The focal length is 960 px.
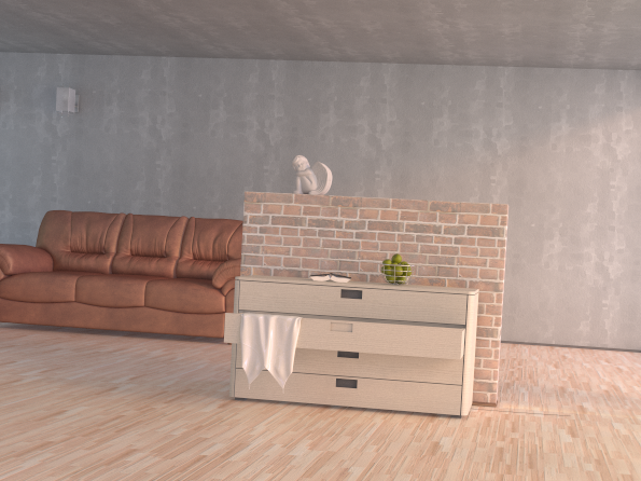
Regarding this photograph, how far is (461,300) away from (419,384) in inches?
17.8

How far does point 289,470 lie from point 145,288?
4.23 m

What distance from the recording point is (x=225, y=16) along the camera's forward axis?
24.2 feet

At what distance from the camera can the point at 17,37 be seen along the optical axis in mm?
8757

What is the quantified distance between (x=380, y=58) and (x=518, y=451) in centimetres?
536

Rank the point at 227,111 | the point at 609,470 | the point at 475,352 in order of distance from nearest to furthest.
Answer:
the point at 609,470 → the point at 475,352 → the point at 227,111

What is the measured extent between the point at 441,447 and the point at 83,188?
20.7 ft

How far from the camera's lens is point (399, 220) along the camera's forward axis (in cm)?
502

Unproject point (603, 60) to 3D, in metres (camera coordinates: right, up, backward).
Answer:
(2.39, 1.51, -7.98)

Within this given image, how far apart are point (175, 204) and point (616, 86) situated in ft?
13.7

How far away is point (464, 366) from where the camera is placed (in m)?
4.49

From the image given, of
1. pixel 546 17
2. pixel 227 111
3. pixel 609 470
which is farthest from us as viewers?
pixel 227 111

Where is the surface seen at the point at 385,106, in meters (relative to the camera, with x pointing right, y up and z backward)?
(0.59, 1.22, -8.75)

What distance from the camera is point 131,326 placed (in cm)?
737

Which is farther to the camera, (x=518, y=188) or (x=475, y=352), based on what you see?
(x=518, y=188)

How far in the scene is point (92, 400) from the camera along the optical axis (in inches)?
180

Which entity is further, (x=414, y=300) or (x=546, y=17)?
(x=546, y=17)

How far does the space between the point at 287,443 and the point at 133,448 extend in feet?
1.95

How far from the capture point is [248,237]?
520 cm

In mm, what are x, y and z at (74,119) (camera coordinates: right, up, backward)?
(-2339, 1153, -9387)

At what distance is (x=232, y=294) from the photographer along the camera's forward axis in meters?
7.21

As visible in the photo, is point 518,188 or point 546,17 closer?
point 546,17

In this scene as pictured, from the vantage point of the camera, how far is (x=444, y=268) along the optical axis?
4.97 m
